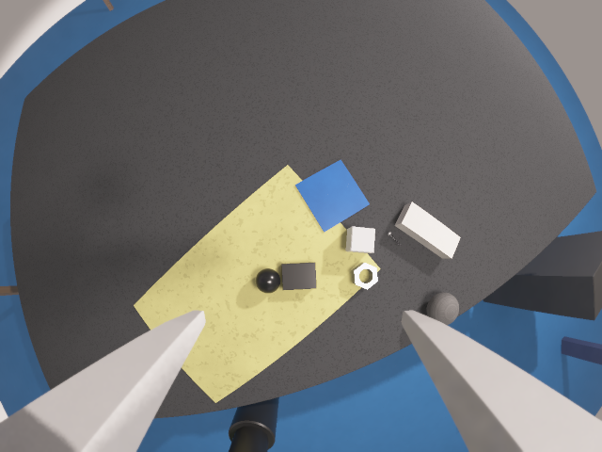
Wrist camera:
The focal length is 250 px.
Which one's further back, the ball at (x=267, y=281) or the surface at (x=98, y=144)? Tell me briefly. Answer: The surface at (x=98, y=144) is deeper.
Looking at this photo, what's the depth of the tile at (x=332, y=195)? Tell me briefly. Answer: Roughly 425 mm from the viewpoint.
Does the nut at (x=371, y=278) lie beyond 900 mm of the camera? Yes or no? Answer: no
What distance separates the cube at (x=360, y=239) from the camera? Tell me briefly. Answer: 381 mm from the camera.
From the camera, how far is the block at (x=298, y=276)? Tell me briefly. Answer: That's 387 mm.
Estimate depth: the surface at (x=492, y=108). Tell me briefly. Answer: Looks like 475 mm.
